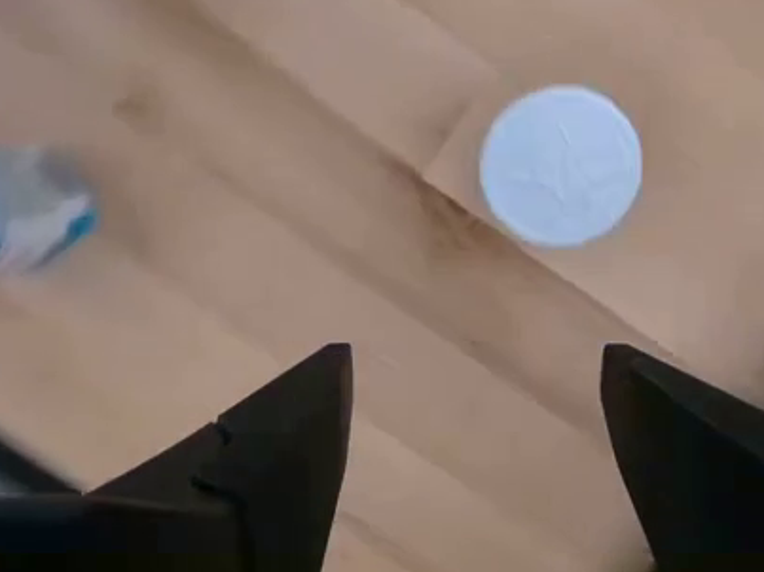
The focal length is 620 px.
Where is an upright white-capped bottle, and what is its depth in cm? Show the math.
Position in the image: (563, 165)
Endpoints: (478, 165), (641, 165)
Size in pixels = 641 - 478 = 163 px
True size ≈ 3.8 cm
Depth = focal length × true size / size in pixels = 620 × 3.8 / 163 = 14.5 cm
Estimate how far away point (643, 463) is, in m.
0.09
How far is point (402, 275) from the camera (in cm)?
23.1
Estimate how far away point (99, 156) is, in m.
0.23
